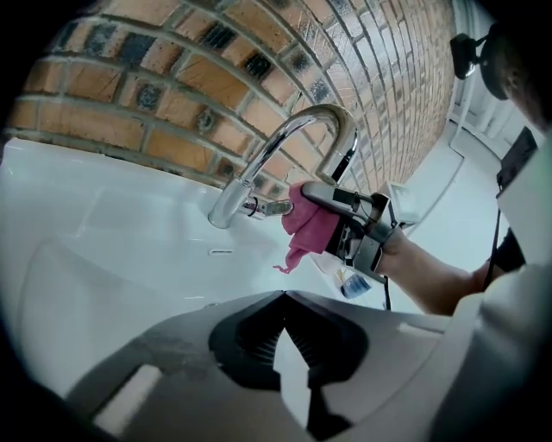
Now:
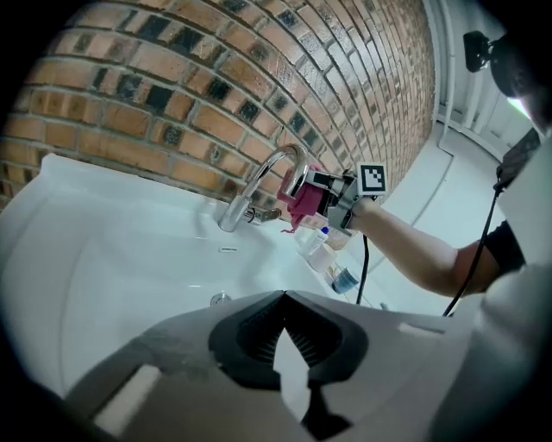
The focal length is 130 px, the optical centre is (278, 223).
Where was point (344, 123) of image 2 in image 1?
[370, 104]
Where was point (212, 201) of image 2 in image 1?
[201, 187]
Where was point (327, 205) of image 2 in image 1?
moved
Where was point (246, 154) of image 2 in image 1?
[249, 123]
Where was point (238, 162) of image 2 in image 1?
[237, 134]
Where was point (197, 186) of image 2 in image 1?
[180, 166]
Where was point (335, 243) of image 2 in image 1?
hidden
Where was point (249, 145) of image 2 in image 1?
[255, 111]
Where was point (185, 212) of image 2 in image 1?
[163, 202]
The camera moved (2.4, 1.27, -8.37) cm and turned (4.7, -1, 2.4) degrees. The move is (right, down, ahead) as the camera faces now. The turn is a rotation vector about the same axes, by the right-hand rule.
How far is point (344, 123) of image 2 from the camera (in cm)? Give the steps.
Match in image 1: (370, 104)
Lens distortion: too large to triangulate
Depth ≈ 34.8 cm
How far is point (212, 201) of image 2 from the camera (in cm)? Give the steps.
Match in image 1: (201, 187)
Lens distortion: too large to triangulate
Depth ≈ 32.3 cm
